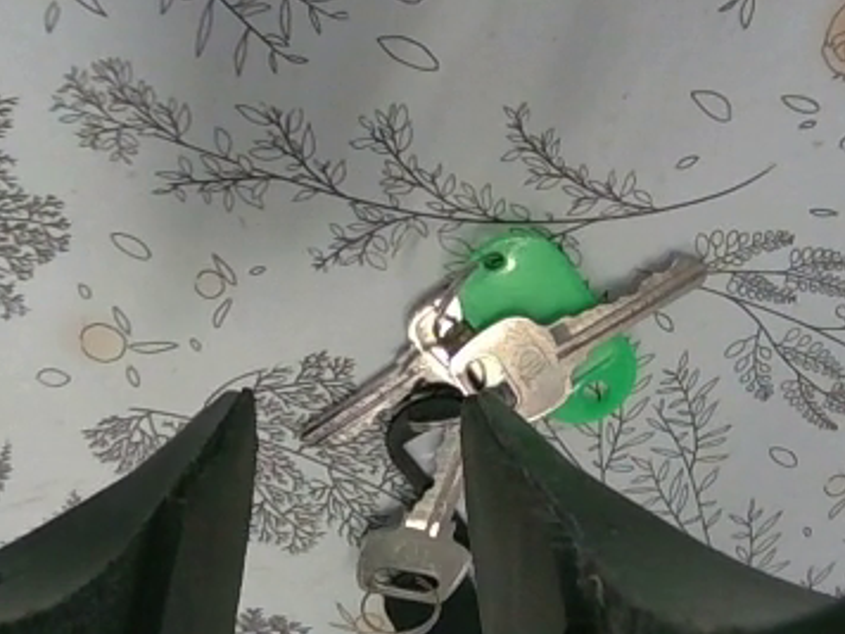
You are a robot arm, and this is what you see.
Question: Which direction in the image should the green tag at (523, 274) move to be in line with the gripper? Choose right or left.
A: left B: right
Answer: A

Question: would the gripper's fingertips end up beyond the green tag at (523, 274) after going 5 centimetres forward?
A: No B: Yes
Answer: B

